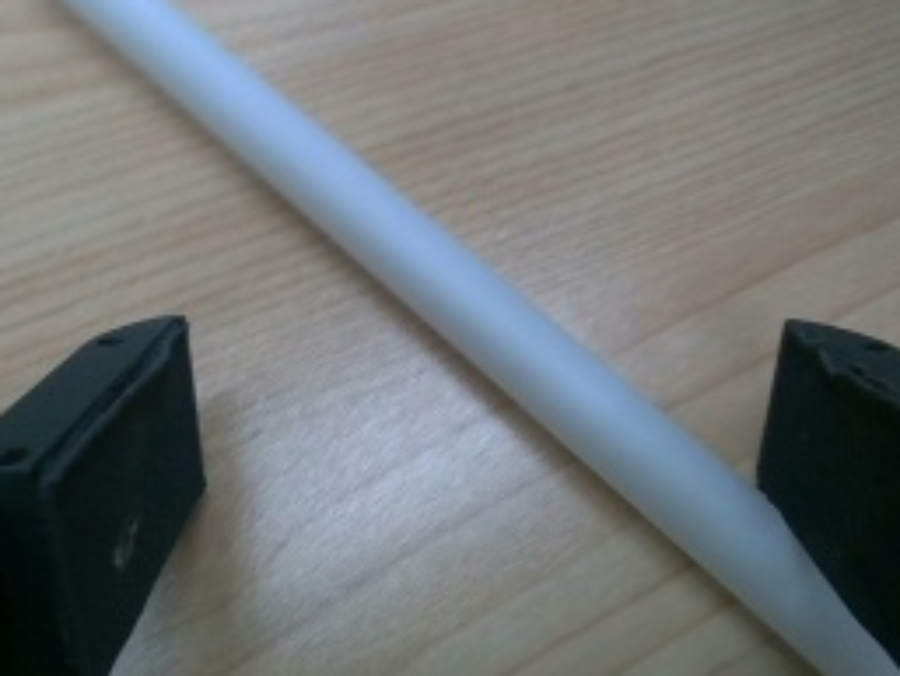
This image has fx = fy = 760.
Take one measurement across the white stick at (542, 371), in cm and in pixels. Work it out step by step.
Actual size: about 1.1 cm
Edges: (518, 401), (570, 339)
Size in pixels = sqrt((570 - 518)^2 + (401 - 339)^2) = 81 px
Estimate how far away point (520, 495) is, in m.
0.10
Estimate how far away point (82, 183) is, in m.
0.12
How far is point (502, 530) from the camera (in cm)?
10.3
